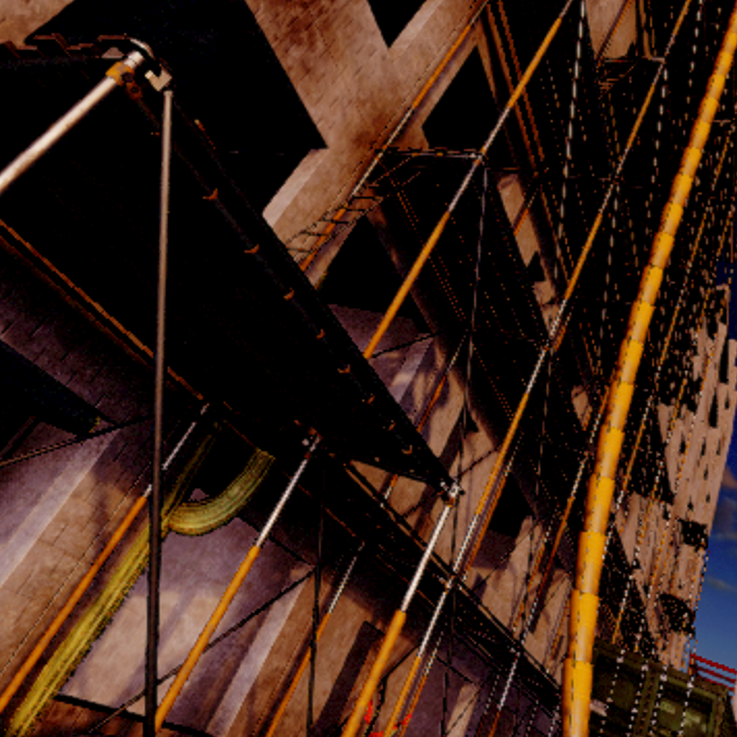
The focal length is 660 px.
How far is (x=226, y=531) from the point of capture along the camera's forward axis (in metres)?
11.2

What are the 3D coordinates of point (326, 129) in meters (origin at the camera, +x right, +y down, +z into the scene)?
(-0.48, -3.00, 8.05)

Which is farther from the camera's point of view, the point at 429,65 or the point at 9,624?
the point at 429,65

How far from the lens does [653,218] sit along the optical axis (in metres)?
17.8

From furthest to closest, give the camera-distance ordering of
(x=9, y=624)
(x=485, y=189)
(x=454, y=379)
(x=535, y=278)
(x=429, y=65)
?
(x=535, y=278), (x=454, y=379), (x=429, y=65), (x=485, y=189), (x=9, y=624)

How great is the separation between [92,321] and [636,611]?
2188cm

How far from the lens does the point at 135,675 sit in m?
10.5

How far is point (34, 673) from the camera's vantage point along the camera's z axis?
6.71m

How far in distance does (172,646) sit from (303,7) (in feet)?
29.1

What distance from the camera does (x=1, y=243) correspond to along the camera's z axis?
5.54 meters

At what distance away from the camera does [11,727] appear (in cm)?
665

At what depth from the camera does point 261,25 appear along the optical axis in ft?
22.8

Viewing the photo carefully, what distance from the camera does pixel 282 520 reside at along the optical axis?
9.00 metres

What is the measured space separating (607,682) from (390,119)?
1068 cm

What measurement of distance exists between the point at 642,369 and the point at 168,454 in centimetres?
1382

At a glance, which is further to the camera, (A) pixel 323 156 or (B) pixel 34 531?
(A) pixel 323 156

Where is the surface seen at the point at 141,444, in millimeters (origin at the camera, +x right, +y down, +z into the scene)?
(-2157, 677, 7021)

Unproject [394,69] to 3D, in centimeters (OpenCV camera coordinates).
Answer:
(39, -420, 883)

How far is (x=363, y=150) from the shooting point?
342 inches

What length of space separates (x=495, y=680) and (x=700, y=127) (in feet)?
46.9

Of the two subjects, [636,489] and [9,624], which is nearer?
[9,624]

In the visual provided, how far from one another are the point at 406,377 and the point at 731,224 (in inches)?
846

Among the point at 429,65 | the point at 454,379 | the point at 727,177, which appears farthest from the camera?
the point at 727,177
